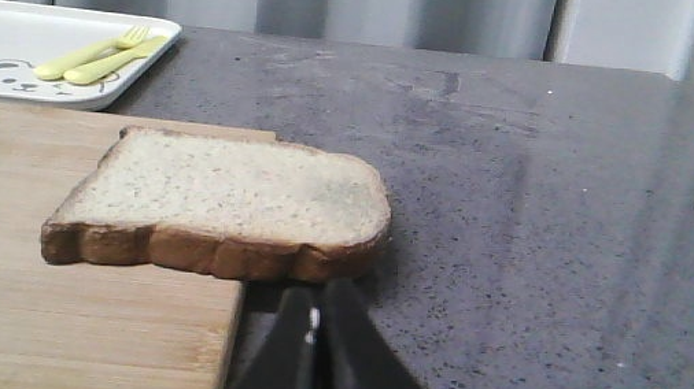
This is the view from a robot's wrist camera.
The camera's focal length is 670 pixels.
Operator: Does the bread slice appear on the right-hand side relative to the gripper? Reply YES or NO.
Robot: NO
